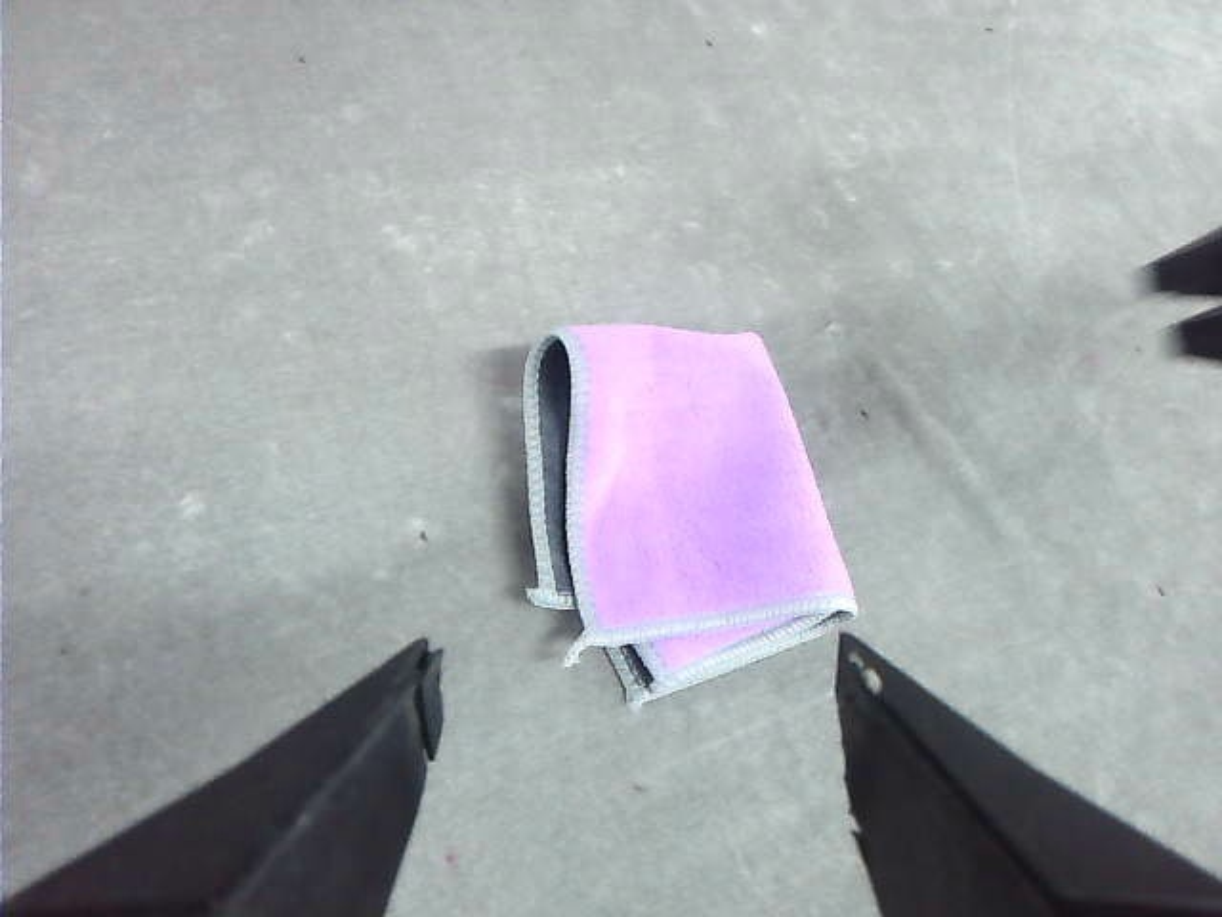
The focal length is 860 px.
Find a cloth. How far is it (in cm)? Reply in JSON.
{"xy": [673, 501], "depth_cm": 35.1}
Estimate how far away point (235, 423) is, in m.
0.328
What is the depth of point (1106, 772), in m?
0.375
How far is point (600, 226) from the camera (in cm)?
42.4
